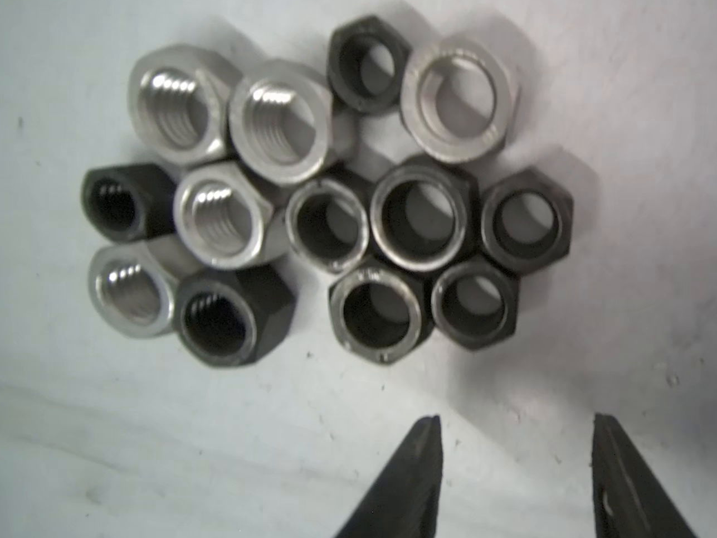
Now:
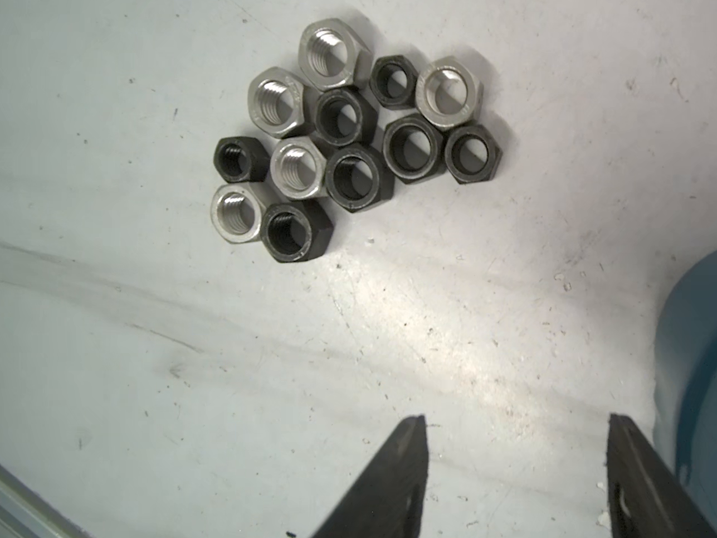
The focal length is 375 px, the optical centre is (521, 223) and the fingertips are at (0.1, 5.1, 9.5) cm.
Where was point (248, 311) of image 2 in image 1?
[184, 418]
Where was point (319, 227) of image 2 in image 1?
[268, 312]
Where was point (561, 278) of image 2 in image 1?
[663, 368]
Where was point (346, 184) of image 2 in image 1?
[319, 227]
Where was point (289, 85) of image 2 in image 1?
[198, 78]
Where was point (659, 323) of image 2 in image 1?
out of view
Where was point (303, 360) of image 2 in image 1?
[273, 483]
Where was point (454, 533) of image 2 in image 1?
out of view
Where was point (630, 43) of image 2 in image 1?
out of view
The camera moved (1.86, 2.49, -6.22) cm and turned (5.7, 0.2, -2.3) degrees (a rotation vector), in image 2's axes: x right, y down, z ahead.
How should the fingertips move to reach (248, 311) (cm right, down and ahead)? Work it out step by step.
In image 1: (184, 418)
Lens distortion: small
Corrected for the turn = (184, 418) rotated by (-5.7, -0.2, 2.3) degrees = (153, 454)
Shift in y = 454 - 311 = 143 px
Pixels from centre = 454 - 223 = 231 px
Depth = (focal length · move down - pixels from centre · move ahead) / shift = (375 · 2.49 - 231 · (-6.22)) / 143 = (933.75 - (-1436.82)) / 143 = 2370.57 / 143 = 16.6 cm
Right of the camera ≈ -12.1 cm
Down from the camera ≈ 3.6 cm
Offset = (right, down, depth) - fingertips = (-12.1, 3.6, 16.6) - (0.1, 5.1, 9.5) = (-12.2, -1.5, 7.1) cm
Between the fingers? no
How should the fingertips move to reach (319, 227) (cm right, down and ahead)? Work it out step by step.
In image 1: (268, 312)
Lens distortion: small
Corrected for the turn = (268, 312) rotated by (-5.7, -0.2, 2.3) degrees = (255, 342)
Shift in y = 342 - 227 = 115 px
Pixels from centre = 342 - 223 = 119 px
Depth = (focal length · move down - pixels from centre · move ahead) / shift = (375 · 2.49 - 119 · (-6.22)) / 115 = (933.75 - (-740.18)) / 115 = 1673.93 / 115 = 14.6 cm
Right of the camera = (x - centre x) · depth / focal length = (319 - 521) · 14.6 / 375 = -7.9 cm
Down from the camera = (y - centre y) · depth / focal length = (227 - 223) · 14.6 / 375 = 0.2 cm
Offset = (right, down, depth) - fingertips = (-7.9, 0.2, 14.6) - (0.1, 5.1, 9.5) = (-8.0, -4.9, 5.1) cm
Between the fingers? no
